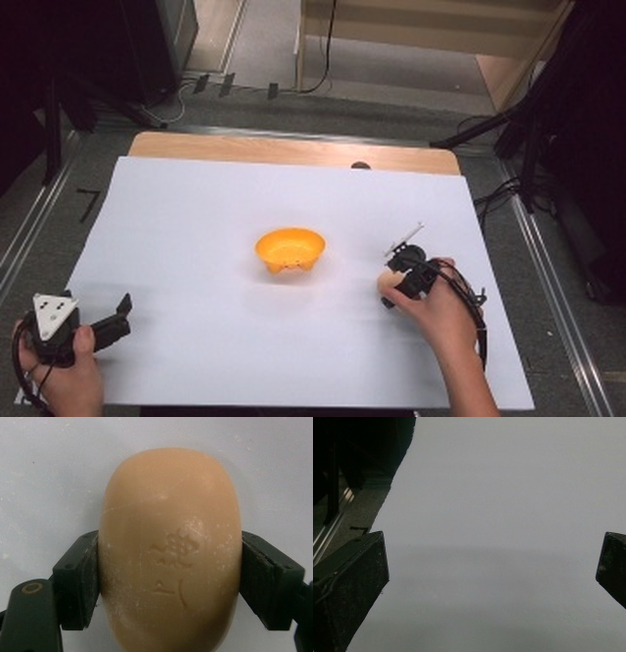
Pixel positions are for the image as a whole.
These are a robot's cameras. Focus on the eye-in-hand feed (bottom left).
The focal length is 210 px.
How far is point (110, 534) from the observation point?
0.246ft

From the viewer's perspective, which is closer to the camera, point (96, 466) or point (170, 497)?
point (170, 497)

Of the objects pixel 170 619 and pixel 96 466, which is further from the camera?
pixel 96 466

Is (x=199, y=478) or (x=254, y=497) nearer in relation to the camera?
(x=199, y=478)

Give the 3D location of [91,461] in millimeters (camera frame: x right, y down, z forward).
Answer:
(-29, -33, 95)

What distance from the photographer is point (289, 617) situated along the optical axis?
0.070 m

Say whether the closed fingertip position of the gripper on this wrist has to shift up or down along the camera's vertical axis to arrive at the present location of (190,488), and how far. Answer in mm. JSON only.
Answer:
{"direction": "up", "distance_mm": 21}

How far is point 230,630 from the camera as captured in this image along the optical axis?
10.6 centimetres

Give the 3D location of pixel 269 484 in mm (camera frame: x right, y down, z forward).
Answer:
(51, -23, 97)

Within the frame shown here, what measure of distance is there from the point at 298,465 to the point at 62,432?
10.6cm

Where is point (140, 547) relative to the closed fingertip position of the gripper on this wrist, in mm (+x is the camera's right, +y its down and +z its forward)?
(-11, -2, -41)

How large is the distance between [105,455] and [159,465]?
34 millimetres

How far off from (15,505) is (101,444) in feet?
0.162

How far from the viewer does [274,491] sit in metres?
0.097

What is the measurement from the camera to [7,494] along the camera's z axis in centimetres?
9.6

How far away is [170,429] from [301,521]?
0.239 feet

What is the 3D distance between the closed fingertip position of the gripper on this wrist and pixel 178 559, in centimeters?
4.2

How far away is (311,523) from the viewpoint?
0.099m

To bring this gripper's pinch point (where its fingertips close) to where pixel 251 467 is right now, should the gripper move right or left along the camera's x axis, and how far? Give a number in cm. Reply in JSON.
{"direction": "right", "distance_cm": 3.7}

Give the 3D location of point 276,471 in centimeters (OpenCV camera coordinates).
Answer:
(5.3, -2.8, 9.6)

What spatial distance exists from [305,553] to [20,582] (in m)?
0.138

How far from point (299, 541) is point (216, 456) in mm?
55

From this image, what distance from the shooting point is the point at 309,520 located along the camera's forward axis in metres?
0.099

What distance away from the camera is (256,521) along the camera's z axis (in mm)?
99

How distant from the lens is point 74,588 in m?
0.066
